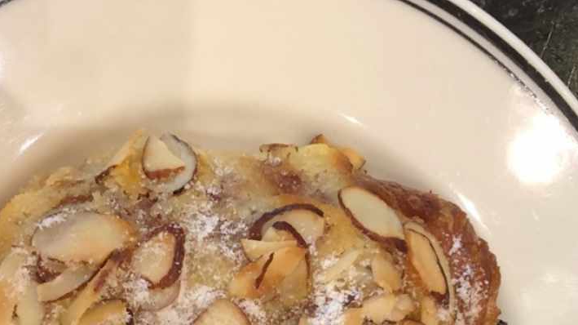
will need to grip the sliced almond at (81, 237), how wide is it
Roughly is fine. 11 millimetres
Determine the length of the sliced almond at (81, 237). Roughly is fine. 22 millimetres
